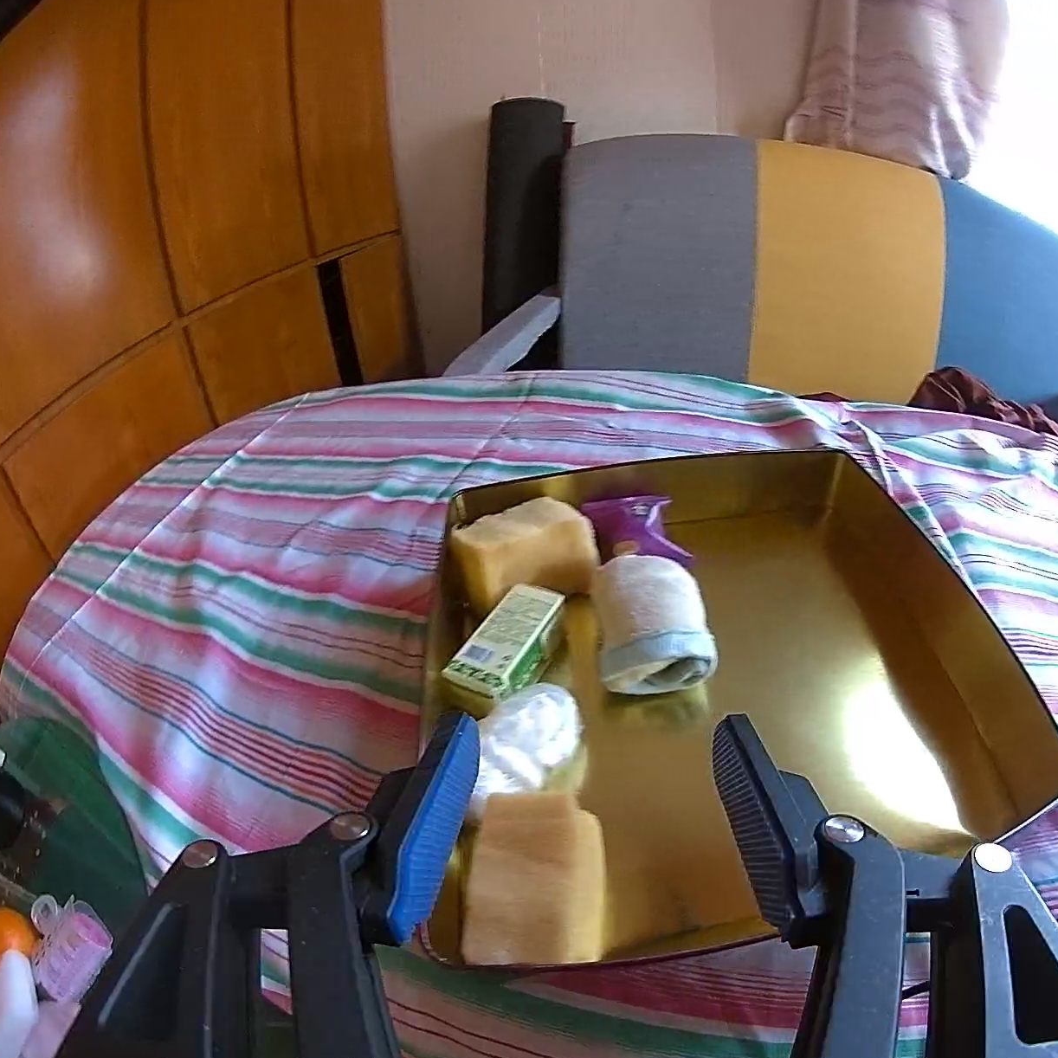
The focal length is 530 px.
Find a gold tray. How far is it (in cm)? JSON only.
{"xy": [879, 681], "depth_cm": 26.1}
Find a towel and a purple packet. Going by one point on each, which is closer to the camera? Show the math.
Towel: pixel (652, 619), depth ≈ 25.0 cm
Purple packet: pixel (628, 525), depth ≈ 31.8 cm
Comparison: 25.0 < 31.8
Closer: towel
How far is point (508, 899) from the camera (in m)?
0.143
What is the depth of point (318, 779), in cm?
23.2
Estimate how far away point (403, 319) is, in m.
1.200
